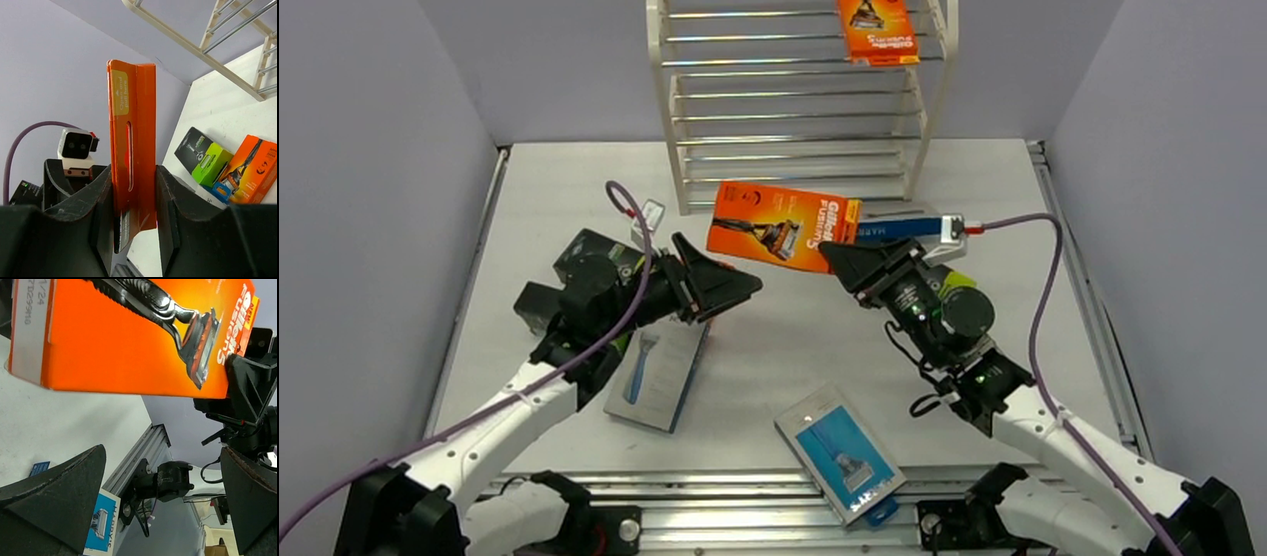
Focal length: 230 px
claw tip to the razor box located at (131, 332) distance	3.1 inches.
